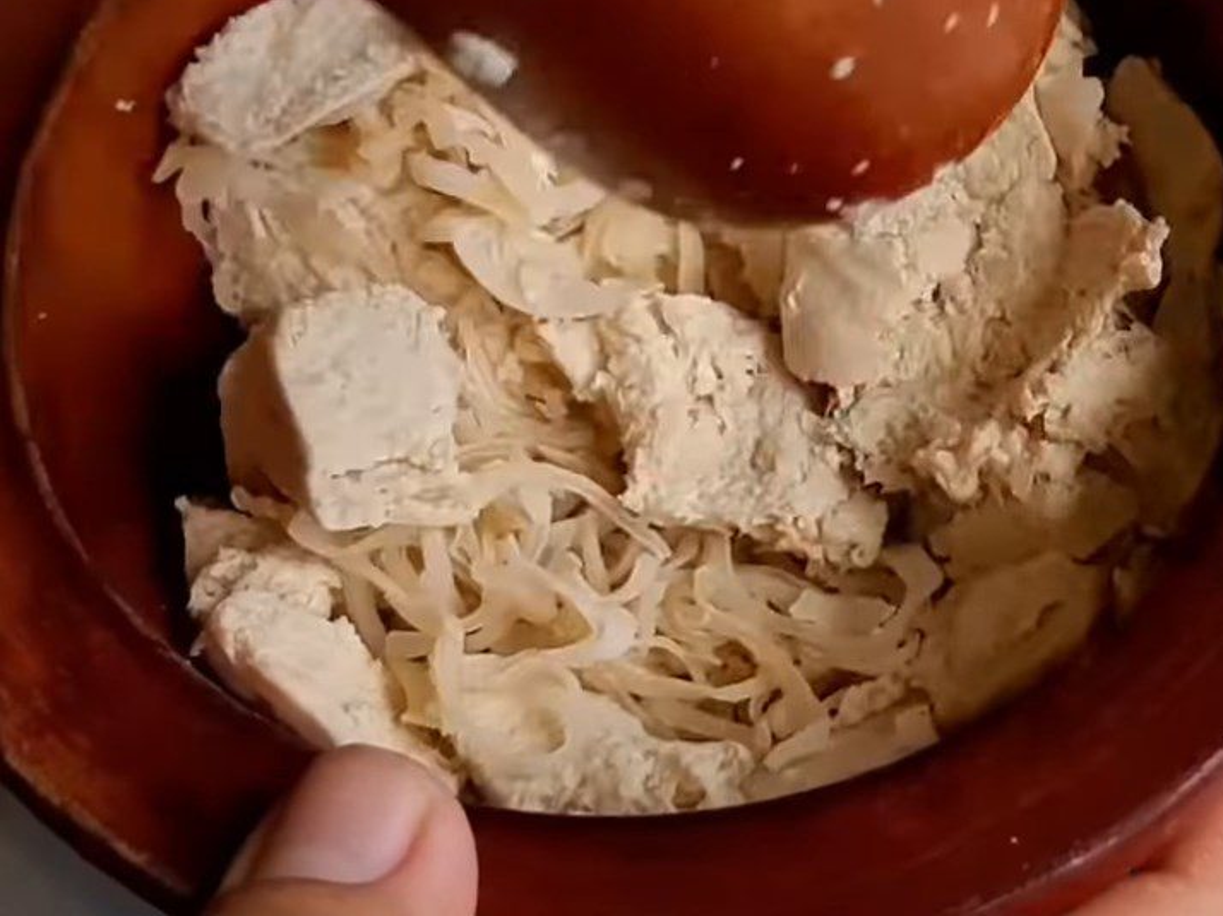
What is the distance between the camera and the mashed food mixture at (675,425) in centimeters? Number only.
31
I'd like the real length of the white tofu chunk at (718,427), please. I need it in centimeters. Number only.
4
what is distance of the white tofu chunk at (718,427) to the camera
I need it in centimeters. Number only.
31
